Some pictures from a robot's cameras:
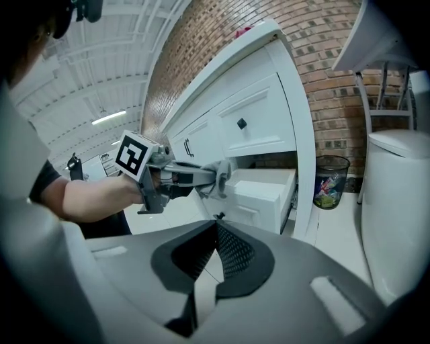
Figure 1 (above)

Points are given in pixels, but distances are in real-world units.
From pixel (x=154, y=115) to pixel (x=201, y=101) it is 267.9 cm.
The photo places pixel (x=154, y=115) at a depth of 224.6 cm.
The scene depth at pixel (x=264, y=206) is 13.9 cm.
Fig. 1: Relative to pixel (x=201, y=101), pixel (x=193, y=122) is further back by 11.2 cm.
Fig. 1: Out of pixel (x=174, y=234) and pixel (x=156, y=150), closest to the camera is pixel (x=174, y=234).
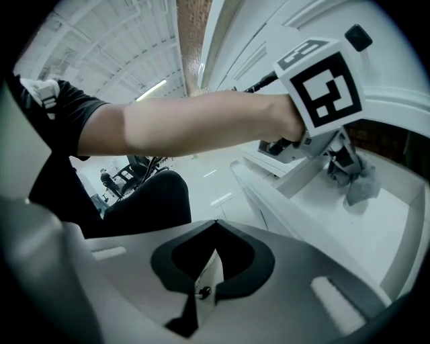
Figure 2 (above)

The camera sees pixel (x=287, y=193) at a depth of 20.0 cm.
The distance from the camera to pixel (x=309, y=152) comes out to 9.4 cm.
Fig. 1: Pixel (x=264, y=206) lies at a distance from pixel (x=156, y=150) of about 21.3 cm.
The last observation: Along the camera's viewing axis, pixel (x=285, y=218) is 6.2 cm out.
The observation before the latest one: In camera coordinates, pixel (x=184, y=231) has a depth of 7.8 cm.
